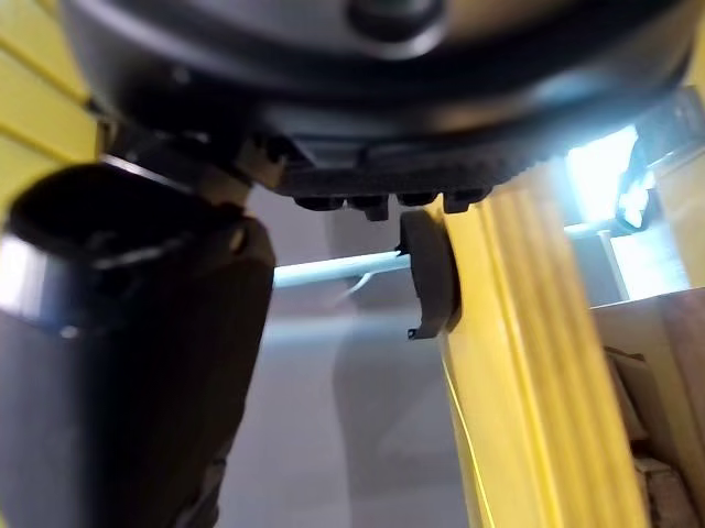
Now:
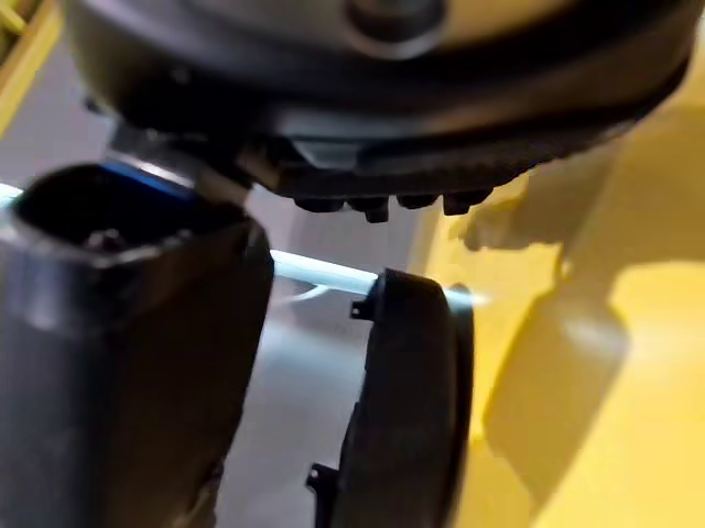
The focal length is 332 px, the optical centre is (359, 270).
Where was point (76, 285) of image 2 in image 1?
on the gripper
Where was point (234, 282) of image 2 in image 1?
on the gripper
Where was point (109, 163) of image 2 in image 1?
on the gripper
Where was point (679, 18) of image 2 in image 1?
on the gripper
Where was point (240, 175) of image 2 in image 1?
on the gripper
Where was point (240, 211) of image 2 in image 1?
on the gripper
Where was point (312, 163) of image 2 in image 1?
on the gripper
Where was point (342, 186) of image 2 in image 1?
on the gripper
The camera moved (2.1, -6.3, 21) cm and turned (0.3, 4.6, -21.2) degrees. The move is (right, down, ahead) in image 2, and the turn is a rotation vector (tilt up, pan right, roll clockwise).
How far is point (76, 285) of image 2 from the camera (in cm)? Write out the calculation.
Same point in image 1: it moves with the camera, so can't triangulate
Estimated depth ≈ 3.8 cm
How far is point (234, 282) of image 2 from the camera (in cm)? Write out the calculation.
Same point in image 1: it moves with the camera, so can't triangulate
Estimated depth ≈ 6.0 cm
